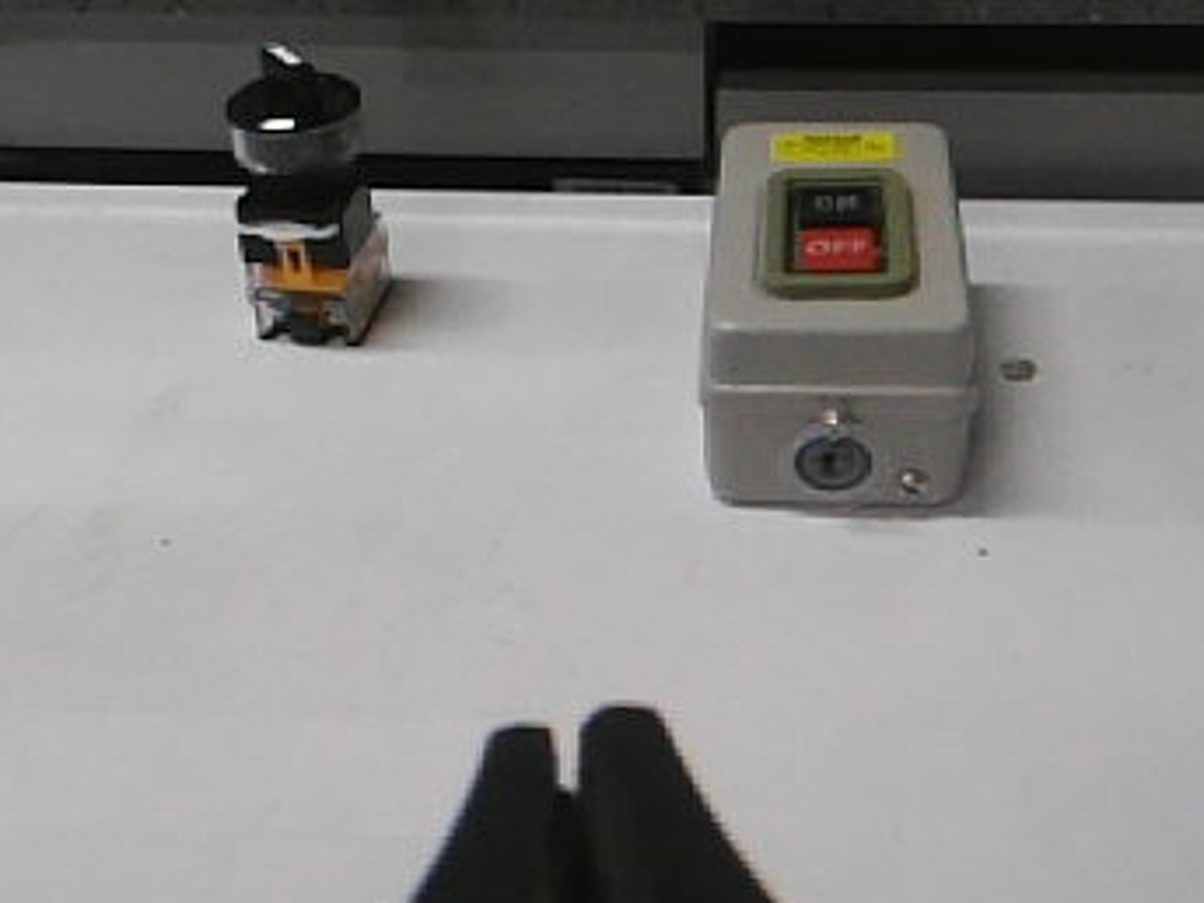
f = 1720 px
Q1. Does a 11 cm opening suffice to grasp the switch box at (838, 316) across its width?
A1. Yes

